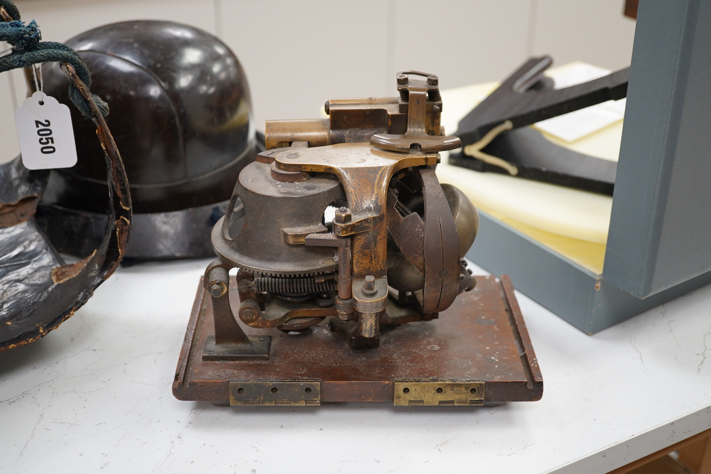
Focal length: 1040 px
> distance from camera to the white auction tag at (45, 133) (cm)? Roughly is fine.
74 cm.
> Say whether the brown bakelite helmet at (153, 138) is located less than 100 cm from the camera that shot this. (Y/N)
Y.
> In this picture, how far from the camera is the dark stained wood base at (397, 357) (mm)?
721 mm.
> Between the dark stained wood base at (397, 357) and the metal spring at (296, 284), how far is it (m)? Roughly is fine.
0.09 m.
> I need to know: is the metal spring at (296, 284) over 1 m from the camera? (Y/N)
N.
